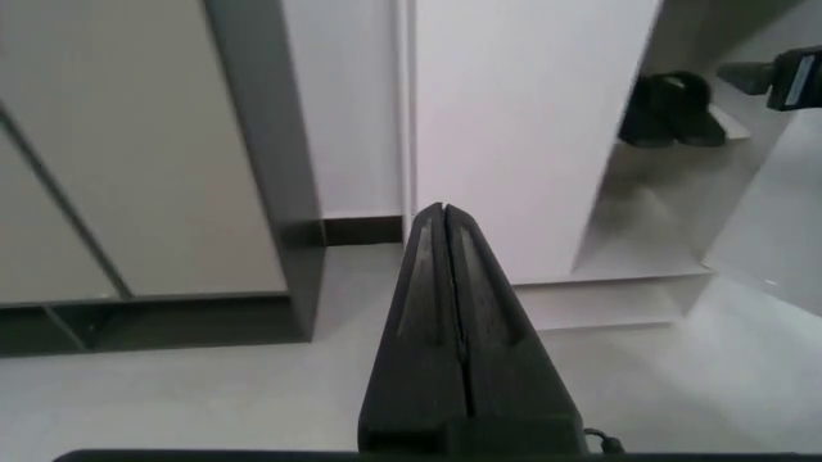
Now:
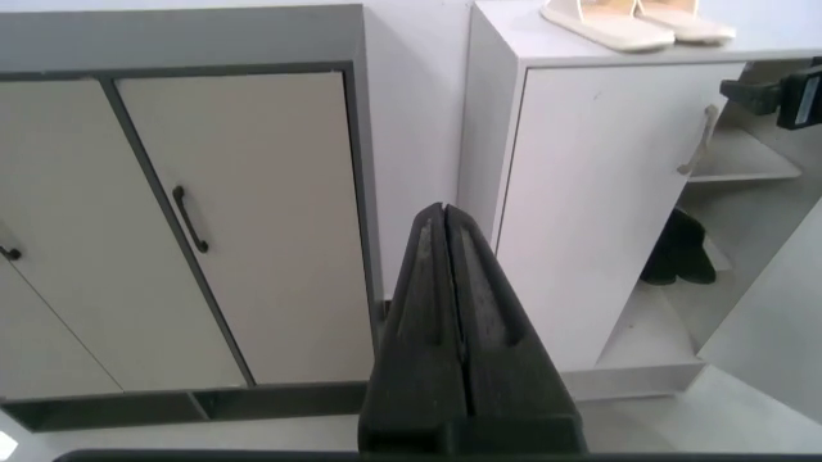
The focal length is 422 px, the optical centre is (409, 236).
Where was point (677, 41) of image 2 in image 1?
out of view
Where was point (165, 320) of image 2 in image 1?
out of view
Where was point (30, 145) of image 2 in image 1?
out of view
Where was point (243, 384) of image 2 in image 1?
[114, 294]
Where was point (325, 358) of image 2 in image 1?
[212, 254]
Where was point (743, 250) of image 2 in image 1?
[762, 105]
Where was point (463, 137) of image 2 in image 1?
out of view
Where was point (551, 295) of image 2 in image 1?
[500, 151]
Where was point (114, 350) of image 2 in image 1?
out of view
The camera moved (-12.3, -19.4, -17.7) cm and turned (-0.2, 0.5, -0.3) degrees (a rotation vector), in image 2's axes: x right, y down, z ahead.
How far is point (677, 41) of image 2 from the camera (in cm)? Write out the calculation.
Match in image 1: out of view, so can't triangulate
Depth ≈ 46.3 cm
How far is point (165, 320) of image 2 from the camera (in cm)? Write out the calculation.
Match in image 1: out of view, so can't triangulate
Depth ≈ 64.8 cm
